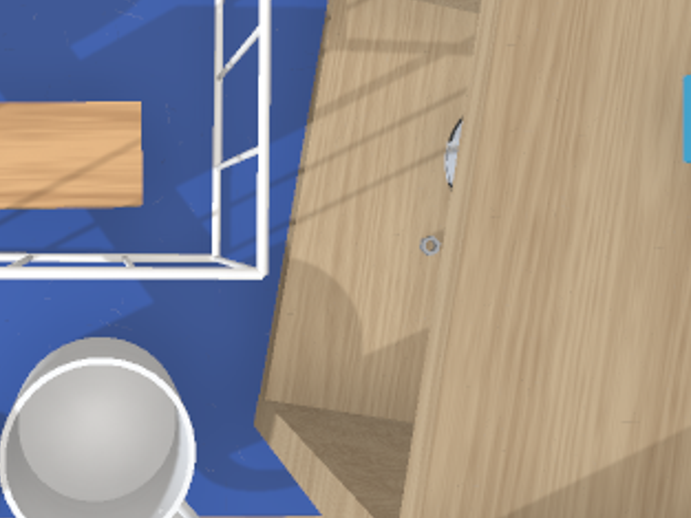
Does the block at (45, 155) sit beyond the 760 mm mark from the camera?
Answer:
nope
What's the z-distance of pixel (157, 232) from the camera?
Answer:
about 532 mm
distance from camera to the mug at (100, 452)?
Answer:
about 525 mm
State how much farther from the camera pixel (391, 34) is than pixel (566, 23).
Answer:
about 246 mm
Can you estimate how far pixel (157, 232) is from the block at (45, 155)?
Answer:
about 104 mm
